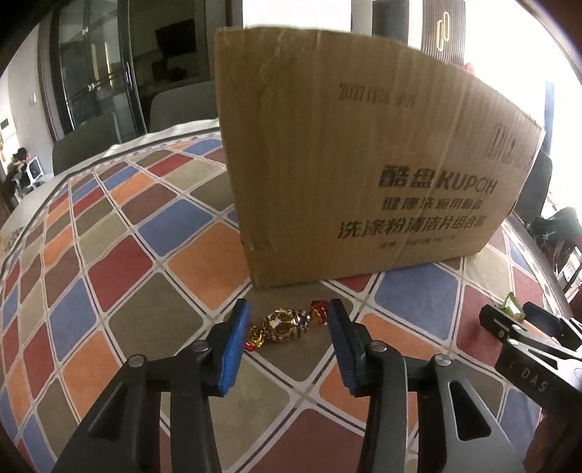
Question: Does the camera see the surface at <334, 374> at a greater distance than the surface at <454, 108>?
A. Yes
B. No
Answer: A. Yes

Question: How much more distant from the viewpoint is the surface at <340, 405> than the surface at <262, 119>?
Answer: 3.1 centimetres

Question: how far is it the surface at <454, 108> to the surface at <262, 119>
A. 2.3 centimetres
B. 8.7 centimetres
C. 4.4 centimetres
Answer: B. 8.7 centimetres

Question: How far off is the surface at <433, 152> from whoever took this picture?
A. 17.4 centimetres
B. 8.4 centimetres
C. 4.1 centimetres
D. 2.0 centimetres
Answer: B. 8.4 centimetres

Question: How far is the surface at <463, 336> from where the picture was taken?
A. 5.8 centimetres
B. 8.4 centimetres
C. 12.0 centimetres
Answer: C. 12.0 centimetres

